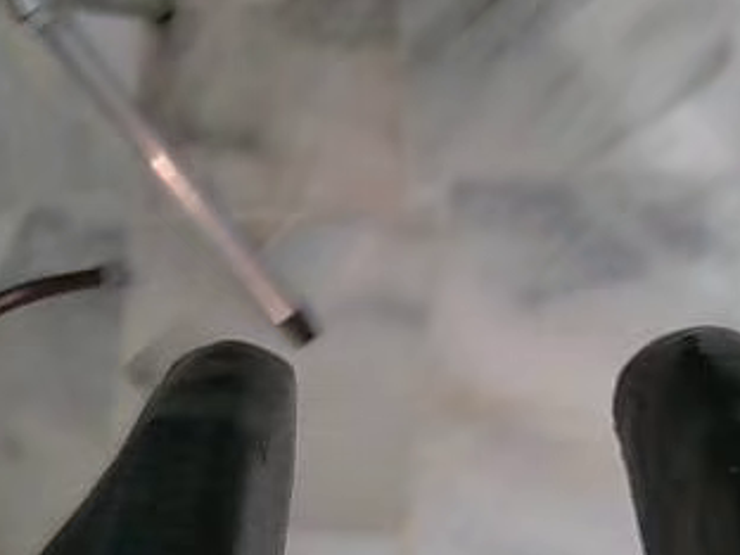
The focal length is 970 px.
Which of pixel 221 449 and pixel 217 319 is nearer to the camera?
pixel 221 449

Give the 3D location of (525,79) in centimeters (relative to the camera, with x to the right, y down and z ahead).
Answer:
(14.7, -18.5, 90.9)

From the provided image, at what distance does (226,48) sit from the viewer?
3.434 feet

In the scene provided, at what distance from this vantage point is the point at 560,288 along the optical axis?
2.717ft

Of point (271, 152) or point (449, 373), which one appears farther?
point (271, 152)

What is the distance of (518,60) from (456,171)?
0.408ft

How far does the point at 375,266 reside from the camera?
89.4 centimetres

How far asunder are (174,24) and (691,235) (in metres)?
0.615

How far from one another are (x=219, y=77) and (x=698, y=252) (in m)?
0.532

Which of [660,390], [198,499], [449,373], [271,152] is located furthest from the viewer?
[271,152]

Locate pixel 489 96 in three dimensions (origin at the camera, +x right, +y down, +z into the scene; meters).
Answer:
(0.115, -0.171, 0.915)

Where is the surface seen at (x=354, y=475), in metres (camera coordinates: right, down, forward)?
(-0.012, 0.174, 0.832)

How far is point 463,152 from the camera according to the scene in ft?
2.964

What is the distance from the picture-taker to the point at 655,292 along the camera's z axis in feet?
2.627

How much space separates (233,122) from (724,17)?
1.602 feet

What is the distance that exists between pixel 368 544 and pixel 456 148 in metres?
0.372

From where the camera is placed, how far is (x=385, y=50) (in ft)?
3.190

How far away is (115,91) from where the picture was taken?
30.15 inches

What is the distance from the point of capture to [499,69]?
92.0cm

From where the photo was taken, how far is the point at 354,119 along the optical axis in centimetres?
95.7

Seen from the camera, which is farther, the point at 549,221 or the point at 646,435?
the point at 549,221

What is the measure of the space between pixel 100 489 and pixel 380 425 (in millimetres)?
778

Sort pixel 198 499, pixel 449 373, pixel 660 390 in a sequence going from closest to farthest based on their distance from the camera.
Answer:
pixel 198 499
pixel 660 390
pixel 449 373
